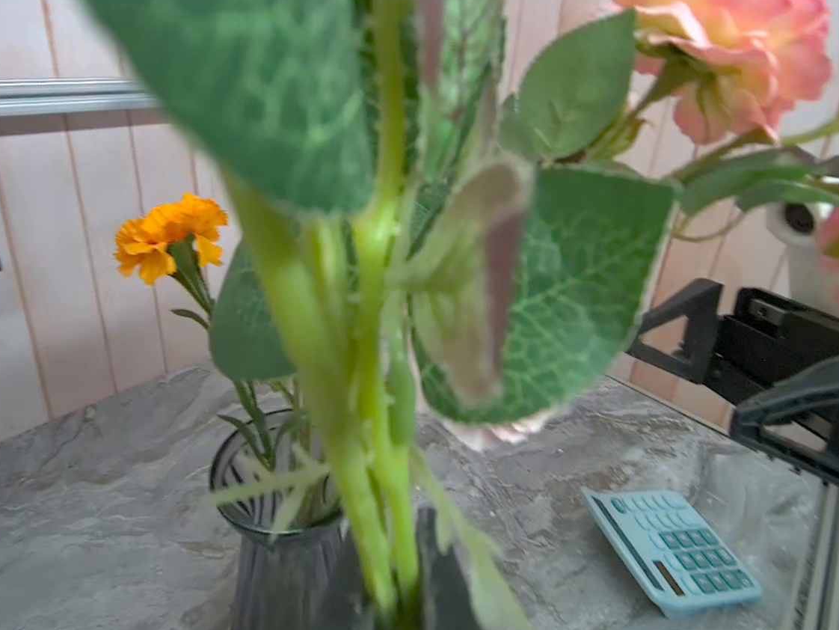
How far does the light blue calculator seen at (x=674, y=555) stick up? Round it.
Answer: 3 cm
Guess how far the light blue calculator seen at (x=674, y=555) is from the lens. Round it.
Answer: 48 cm
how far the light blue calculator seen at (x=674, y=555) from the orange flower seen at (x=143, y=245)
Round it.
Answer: 53 cm
